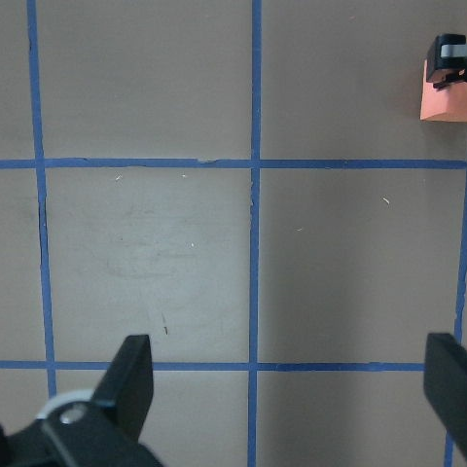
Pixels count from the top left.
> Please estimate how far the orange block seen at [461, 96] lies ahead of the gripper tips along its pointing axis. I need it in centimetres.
31.0 cm
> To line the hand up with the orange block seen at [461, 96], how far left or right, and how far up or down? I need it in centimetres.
right: 18.0 cm, up: 10.8 cm
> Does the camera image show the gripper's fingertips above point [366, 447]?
yes
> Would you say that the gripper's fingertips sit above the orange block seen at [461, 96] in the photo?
no
